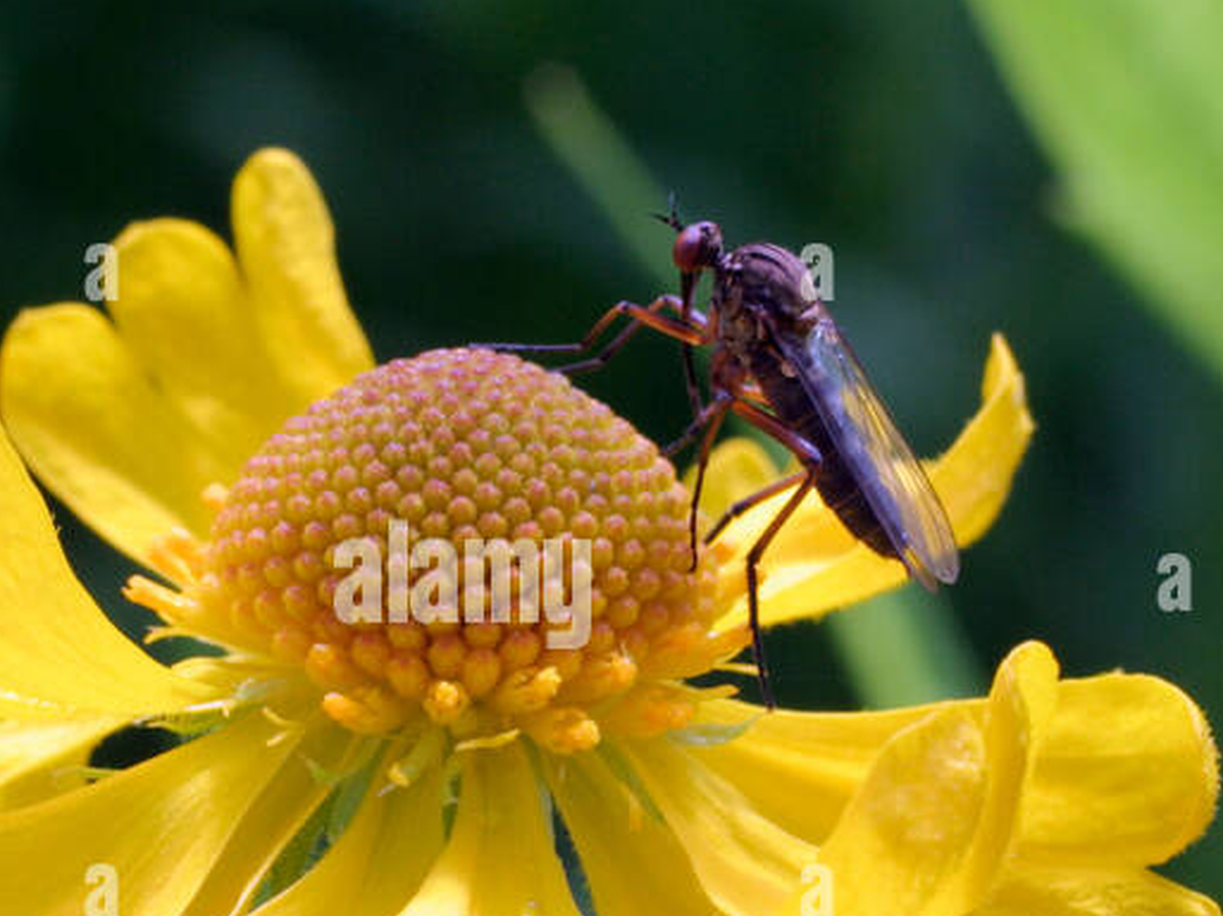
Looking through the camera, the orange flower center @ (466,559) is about 10.8 cm away.
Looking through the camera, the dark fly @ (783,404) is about 10.8 cm away.
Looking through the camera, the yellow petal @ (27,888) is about 10.6 cm away.
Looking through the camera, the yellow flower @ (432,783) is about 10.9 cm away.
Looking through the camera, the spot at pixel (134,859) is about 10.7 cm away.
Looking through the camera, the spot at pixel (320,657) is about 10.8 cm away.
